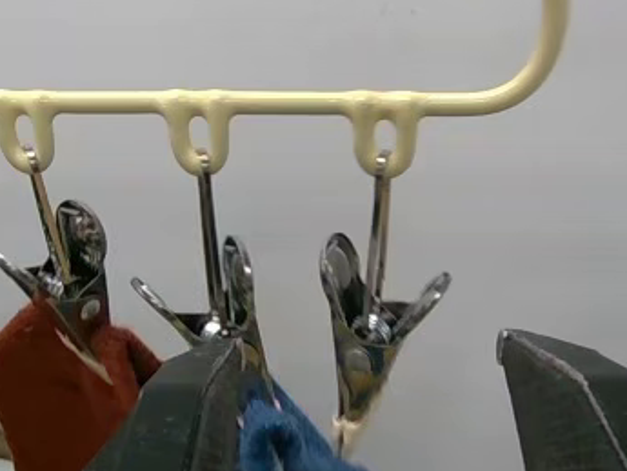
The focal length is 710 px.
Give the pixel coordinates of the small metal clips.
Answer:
[369,324]

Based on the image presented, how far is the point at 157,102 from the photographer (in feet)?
0.53

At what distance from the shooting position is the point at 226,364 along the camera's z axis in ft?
0.31

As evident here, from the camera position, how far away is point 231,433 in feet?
0.29

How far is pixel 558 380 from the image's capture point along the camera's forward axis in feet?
0.28

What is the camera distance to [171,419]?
75 mm

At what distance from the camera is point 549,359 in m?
0.09

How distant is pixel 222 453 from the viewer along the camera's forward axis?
8.3cm
